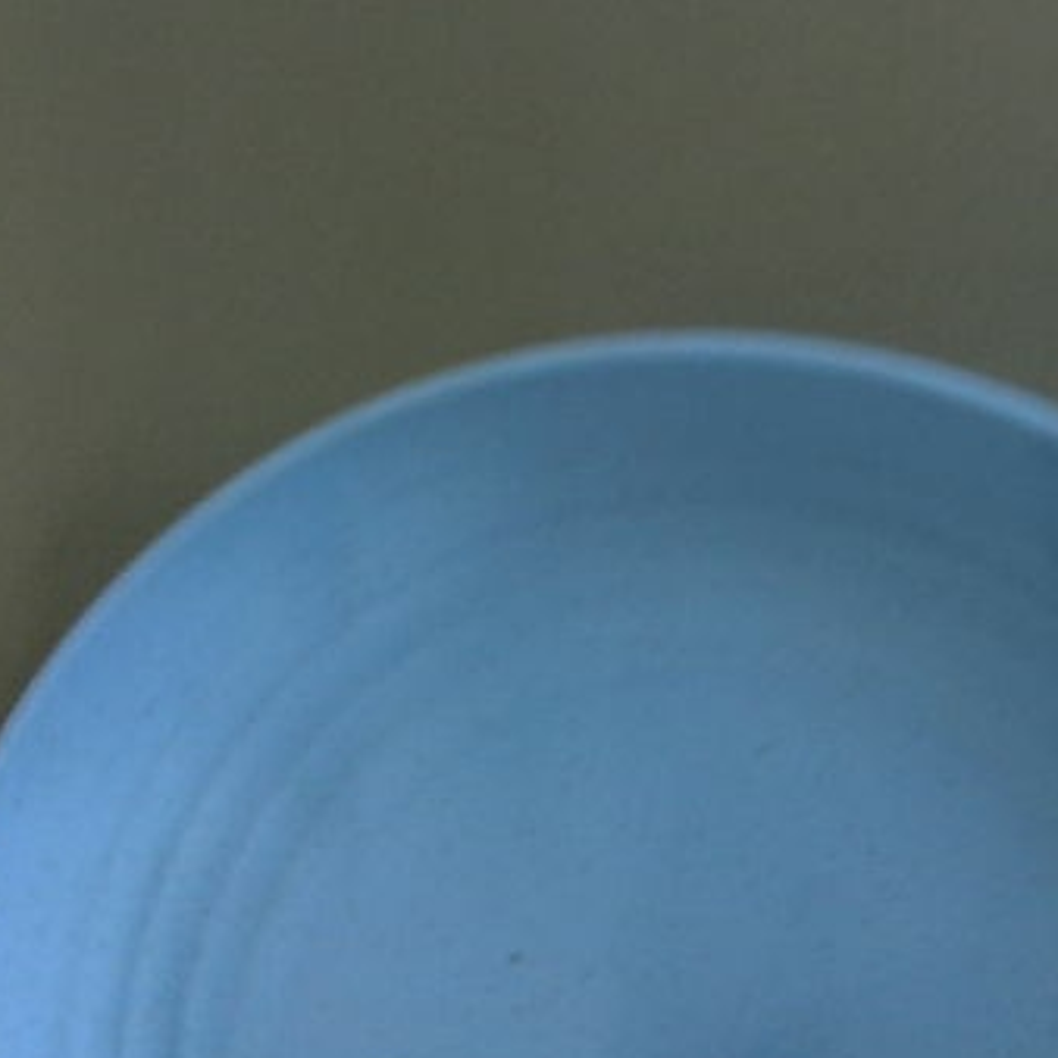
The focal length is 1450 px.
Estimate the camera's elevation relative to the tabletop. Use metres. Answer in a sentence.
It's 0.208m up.

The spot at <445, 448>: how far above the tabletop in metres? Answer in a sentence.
Its height is 0.021m.

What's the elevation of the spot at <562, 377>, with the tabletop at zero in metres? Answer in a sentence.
Its height is 0.024m.

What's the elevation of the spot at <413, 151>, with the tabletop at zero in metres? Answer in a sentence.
It's 0.000m up.

